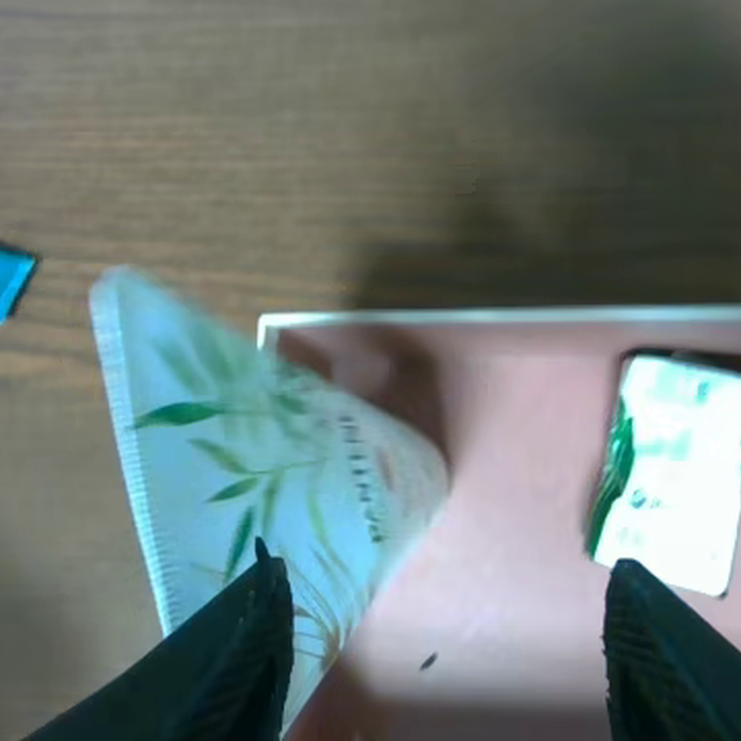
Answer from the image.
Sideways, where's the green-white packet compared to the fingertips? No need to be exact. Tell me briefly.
About 34mm left.

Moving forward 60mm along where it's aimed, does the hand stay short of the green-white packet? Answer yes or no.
no

